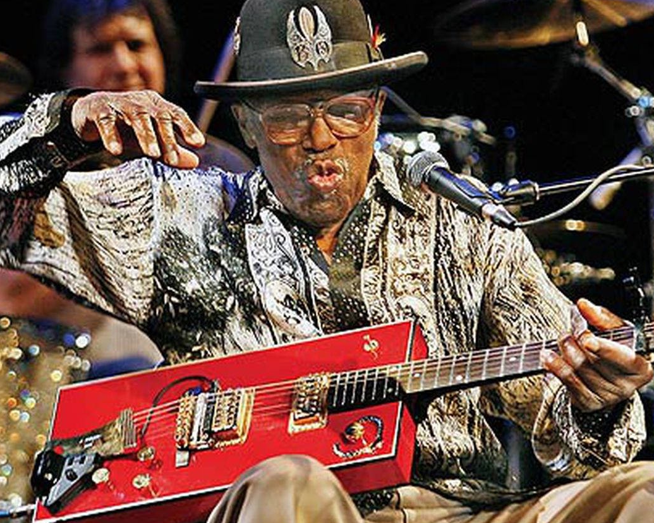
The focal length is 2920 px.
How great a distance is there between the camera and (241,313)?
21.1ft

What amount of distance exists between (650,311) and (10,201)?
174 inches

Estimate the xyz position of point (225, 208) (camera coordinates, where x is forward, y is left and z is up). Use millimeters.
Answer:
(6686, 232, 122)

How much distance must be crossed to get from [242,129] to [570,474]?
133 cm

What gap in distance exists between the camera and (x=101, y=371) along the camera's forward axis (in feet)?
32.5

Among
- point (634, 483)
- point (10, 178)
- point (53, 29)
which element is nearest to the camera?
point (634, 483)

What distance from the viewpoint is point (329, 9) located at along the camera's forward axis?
655 cm

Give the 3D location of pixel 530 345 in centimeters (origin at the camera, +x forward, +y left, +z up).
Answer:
(566, -39, -16)

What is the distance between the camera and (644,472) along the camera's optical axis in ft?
17.3

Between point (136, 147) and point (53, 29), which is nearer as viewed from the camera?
point (136, 147)

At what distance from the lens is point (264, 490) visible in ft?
15.4

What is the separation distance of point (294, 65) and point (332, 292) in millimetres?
515

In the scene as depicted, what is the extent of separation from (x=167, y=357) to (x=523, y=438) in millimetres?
1040

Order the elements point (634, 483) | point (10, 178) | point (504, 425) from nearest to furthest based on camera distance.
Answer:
point (634, 483), point (10, 178), point (504, 425)

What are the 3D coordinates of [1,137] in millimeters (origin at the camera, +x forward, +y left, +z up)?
(6363, 711, 271)

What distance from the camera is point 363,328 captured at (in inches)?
243

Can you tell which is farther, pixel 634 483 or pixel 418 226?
pixel 418 226

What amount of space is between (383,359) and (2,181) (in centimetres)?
101

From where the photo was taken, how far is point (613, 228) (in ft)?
36.8

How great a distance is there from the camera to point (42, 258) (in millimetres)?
6551

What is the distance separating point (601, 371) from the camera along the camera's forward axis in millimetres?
5484

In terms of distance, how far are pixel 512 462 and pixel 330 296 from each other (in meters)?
1.06

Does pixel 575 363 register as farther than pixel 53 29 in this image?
No
